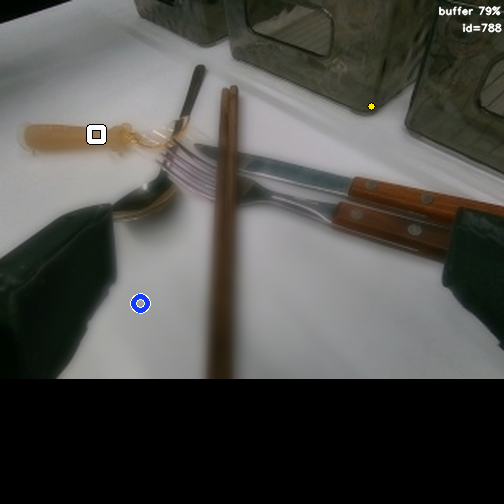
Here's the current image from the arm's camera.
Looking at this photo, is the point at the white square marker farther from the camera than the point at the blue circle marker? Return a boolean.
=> true
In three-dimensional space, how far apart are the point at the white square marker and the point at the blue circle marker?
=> approx. 133 mm
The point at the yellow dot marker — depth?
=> approx. 226 mm
